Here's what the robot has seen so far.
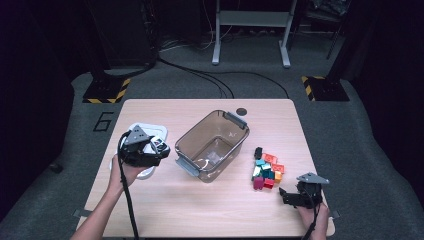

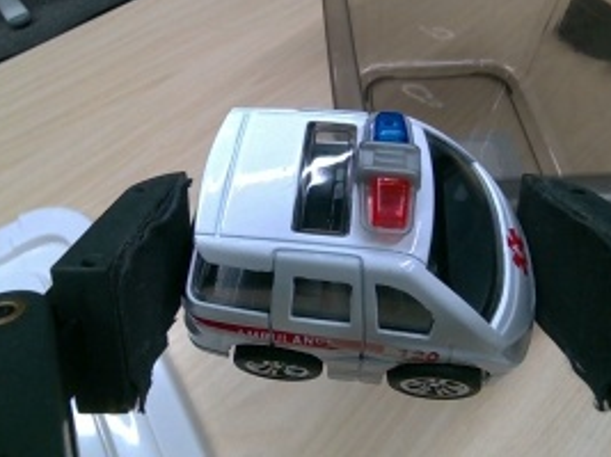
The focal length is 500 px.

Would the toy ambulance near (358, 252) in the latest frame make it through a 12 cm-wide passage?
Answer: yes
